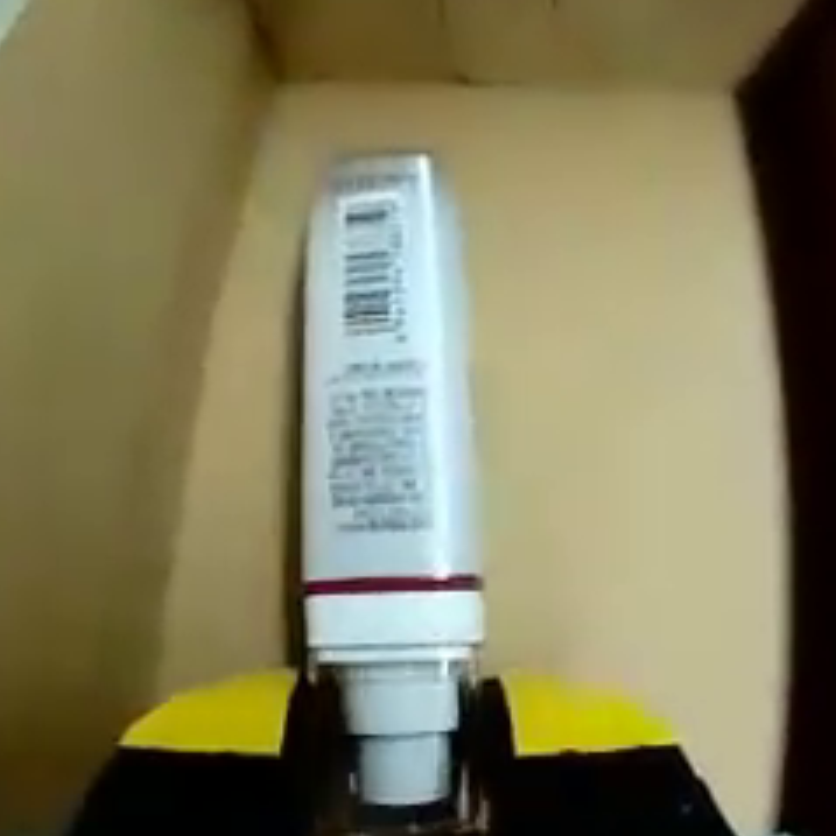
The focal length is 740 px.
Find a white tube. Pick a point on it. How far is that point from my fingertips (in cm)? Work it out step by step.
Where the fingertips would meet: pixel (456, 656), depth ≈ 12.8 cm
White tube: pixel (386, 431), depth ≈ 11.3 cm
Forward = object depth − fingertip depth = 11.3 − 12.8 = -1.5 cm
Right of the fingertips ≈ -1.3 cm
Down from the fingertips ≈ -4.4 cm
Straight-line distance = √(forward² + right² + down²) = √((-1.5)² + (-1.3)² + (-4.4)²) = 4.8 cm
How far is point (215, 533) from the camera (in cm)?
14.0
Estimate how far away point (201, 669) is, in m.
0.130
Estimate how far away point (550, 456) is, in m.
0.137
